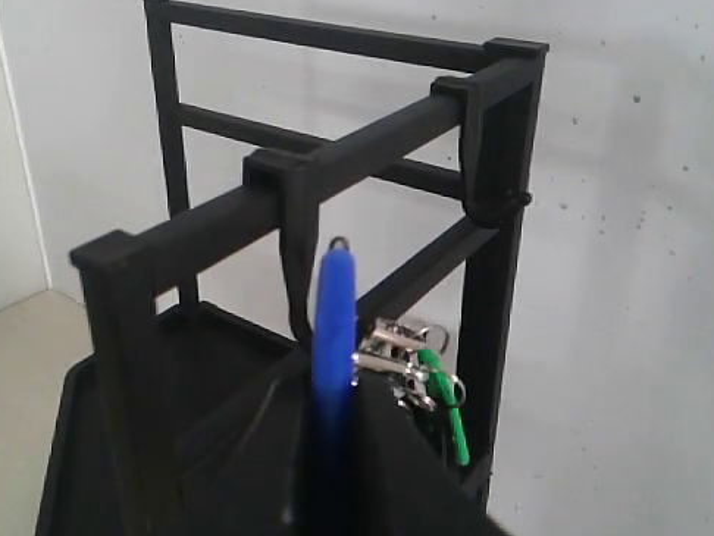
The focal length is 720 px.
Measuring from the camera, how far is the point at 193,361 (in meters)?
0.455

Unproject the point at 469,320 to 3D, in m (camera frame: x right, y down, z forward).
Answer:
(0.055, 0.026, 0.360)

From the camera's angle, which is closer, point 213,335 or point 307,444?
point 307,444

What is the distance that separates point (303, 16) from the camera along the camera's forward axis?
0.473 m

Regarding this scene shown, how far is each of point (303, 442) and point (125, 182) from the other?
0.634 metres

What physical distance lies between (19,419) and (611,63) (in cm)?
57.0

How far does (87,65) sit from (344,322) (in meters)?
0.620

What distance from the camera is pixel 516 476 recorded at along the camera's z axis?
1.672 feet

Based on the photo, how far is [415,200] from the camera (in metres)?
0.477

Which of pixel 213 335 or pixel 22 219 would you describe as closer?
pixel 213 335

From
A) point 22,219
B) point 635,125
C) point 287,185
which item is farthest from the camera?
point 22,219

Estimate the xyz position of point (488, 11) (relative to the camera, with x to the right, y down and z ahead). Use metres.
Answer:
(0.072, -0.140, 0.393)

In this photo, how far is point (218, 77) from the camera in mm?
546

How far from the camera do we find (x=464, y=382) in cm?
37.6

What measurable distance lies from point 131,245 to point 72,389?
1.015 ft

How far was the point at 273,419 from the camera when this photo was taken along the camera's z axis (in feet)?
0.331

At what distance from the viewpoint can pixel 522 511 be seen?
0.520 metres

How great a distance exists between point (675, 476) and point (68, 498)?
13.14 inches

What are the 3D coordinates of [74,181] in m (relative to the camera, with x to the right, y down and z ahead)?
(-0.292, -0.090, 0.739)

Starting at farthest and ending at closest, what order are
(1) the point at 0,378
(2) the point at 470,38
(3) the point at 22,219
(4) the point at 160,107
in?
(3) the point at 22,219
(1) the point at 0,378
(4) the point at 160,107
(2) the point at 470,38

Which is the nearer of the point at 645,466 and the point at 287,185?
the point at 287,185

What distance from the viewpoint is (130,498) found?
0.167 meters

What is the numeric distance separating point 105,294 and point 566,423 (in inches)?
15.14
